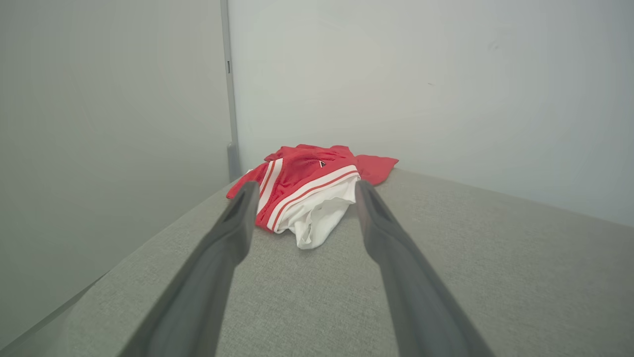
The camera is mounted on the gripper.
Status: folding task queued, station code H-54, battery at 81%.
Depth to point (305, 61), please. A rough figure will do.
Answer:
The depth is 69 cm.
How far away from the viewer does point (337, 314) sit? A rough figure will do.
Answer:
Maybe 23 cm.
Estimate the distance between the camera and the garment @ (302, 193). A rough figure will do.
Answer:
Depth: 33 cm.
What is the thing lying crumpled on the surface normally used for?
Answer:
It looks like a piece of clothing, which is normally worn on the body.
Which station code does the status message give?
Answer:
The station code is H-54.
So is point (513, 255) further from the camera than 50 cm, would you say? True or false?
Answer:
false
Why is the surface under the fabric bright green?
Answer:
It isn't green; it's grey.
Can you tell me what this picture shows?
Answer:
A crumpled red and white garment lies on a grey surface in front of pale walls, with two blurry grey gripper fingers reaching toward it.
